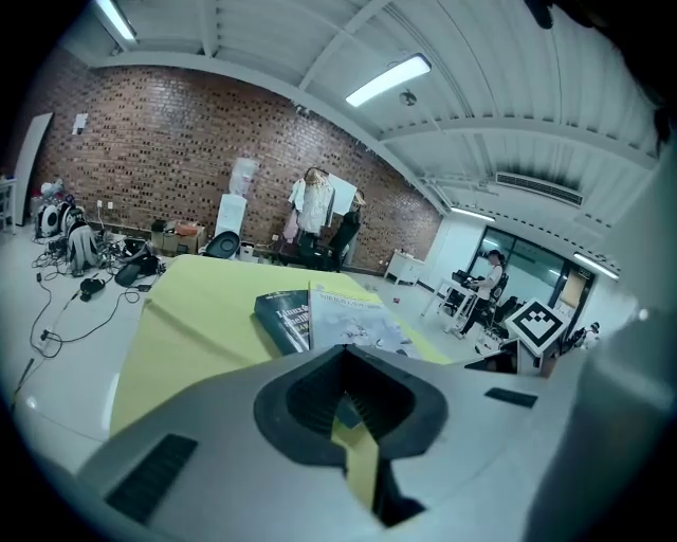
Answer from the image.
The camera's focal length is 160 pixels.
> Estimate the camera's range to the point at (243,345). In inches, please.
7.9 in
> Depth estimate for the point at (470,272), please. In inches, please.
161.8 in
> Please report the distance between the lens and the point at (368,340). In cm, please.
24.0 cm
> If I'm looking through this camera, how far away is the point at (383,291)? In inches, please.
121.5 in
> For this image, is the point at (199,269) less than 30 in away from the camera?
yes
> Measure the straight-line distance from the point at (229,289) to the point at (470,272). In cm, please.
568.0 cm
